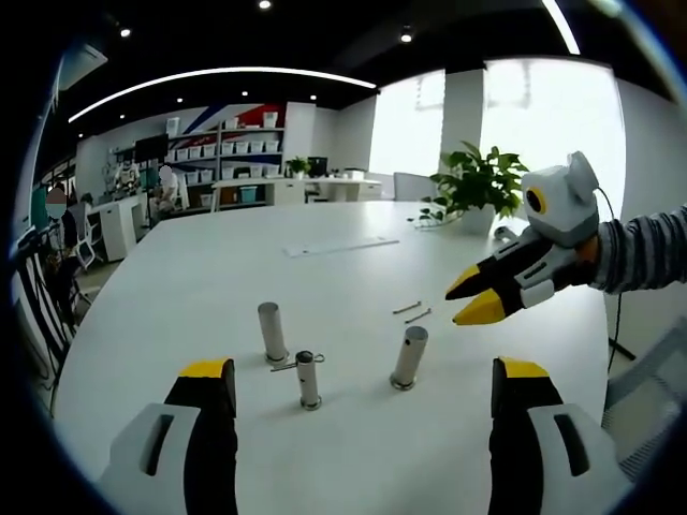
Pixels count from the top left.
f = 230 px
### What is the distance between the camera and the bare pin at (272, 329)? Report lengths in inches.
roughly 7.4 inches

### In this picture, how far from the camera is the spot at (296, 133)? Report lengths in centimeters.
roughly 484.2 centimeters

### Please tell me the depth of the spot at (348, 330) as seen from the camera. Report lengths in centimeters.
roughly 26.4 centimeters

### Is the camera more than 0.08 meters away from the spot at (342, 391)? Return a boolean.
true

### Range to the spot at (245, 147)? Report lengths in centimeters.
roughly 413.8 centimeters

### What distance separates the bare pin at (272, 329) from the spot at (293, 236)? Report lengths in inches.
roughly 16.4 inches

